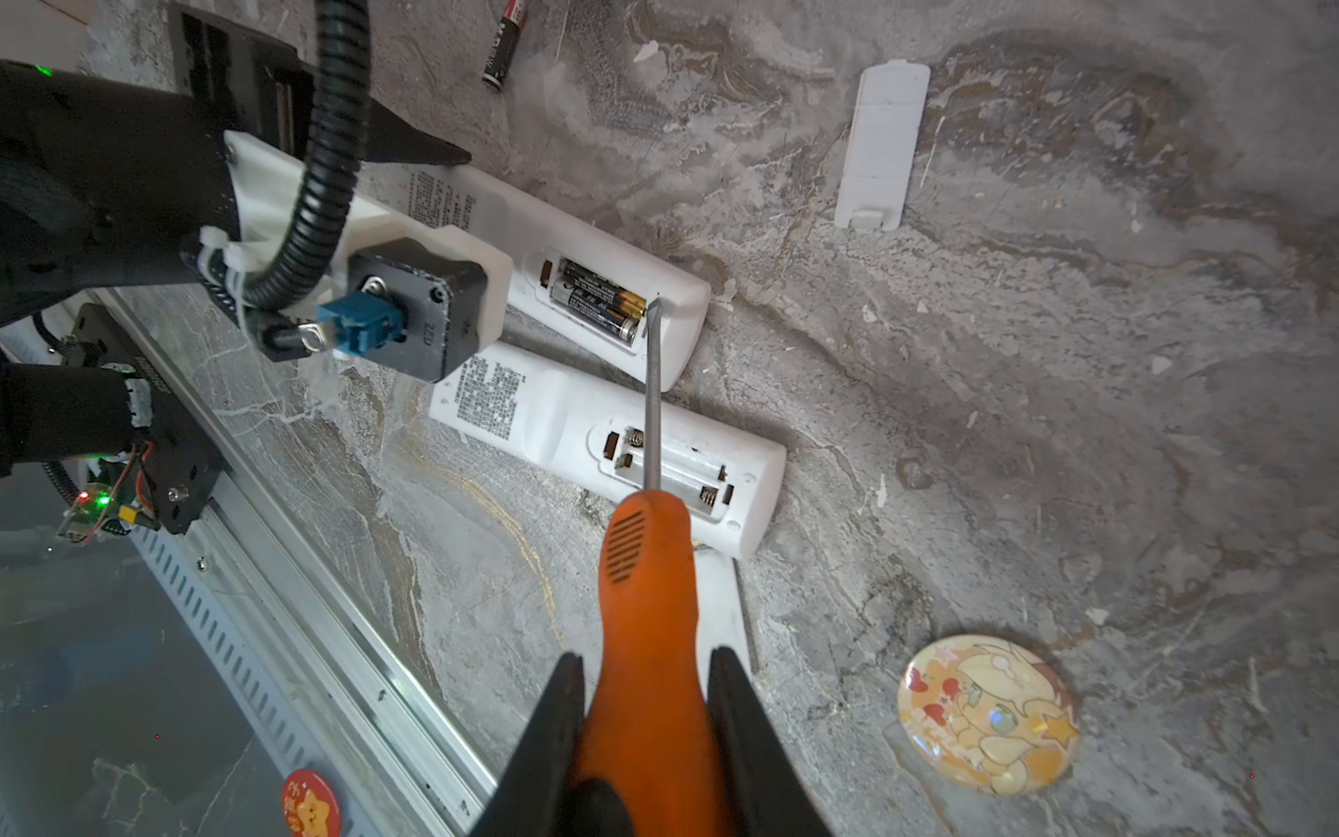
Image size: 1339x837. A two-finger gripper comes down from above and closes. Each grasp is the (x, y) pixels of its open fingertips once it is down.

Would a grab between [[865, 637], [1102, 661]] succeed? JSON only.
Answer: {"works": false, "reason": "slips"}

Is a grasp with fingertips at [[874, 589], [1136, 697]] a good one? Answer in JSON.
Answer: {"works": false, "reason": "slips"}

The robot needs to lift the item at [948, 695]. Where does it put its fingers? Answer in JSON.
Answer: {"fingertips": [[854, 677], [1128, 746]]}

